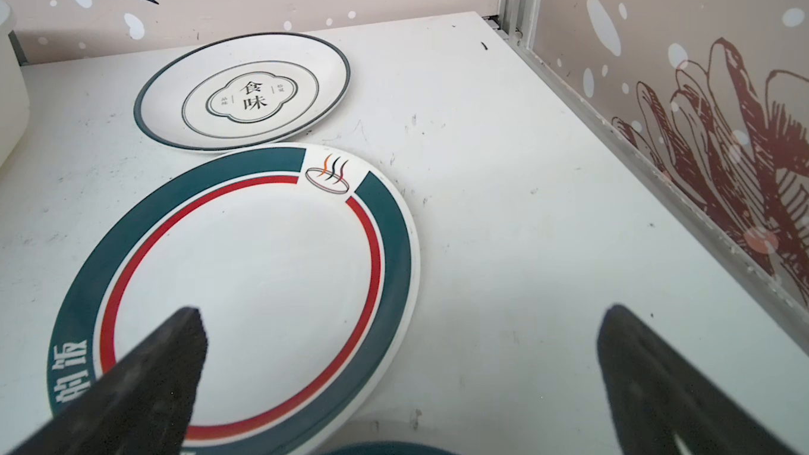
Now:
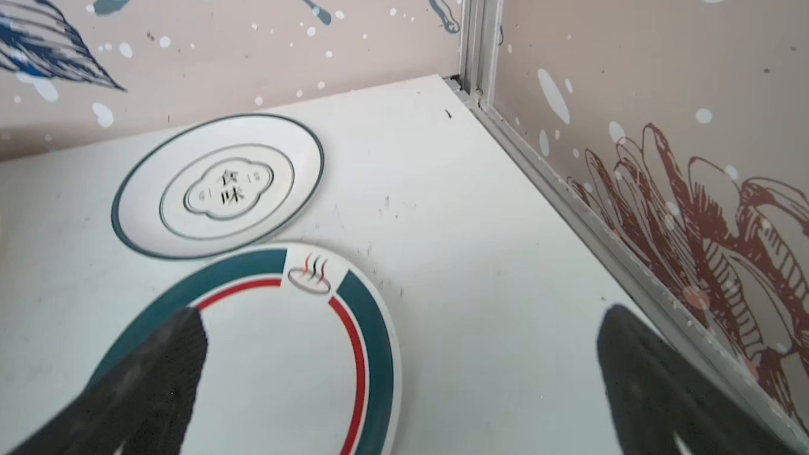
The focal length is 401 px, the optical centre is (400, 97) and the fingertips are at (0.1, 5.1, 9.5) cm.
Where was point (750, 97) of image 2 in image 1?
out of view
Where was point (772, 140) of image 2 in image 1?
out of view
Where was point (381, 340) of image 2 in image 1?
[401, 242]
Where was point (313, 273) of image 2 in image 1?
[332, 174]
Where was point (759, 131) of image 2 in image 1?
out of view
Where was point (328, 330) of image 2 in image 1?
[343, 228]
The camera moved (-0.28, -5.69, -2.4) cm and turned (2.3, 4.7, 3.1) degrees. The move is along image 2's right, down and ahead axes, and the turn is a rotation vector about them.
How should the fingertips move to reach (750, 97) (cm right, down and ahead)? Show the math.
In image 1: out of view, so can't triangulate
Depth ≈ 24.7 cm
Right of the camera = (x - centre x) × depth / focal length = (750 - 400) × 24.7 / 401 = 21.6 cm
Down from the camera = (y - centre y) × depth / focal length = (97 - 97) × 24.7 / 401 = 0.0 cm
From the fingertips = (right, down, depth) - fingertips = (21.6, 0.0, 24.7) - (0.1, 5.1, 9.5) = (21.5, -5.1, 15.2) cm
Between the fingers? no
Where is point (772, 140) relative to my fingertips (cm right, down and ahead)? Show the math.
In image 1: out of view, so can't triangulate
Depth ≈ 24.1 cm
Right of the camera ≈ 22.4 cm
Down from the camera ≈ 2.4 cm
From the fingertips = (right, down, depth) - fingertips = (22.4, 2.4, 24.1) - (0.1, 5.1, 9.5) = (22.3, -2.7, 14.6) cm
Between the fingers? no
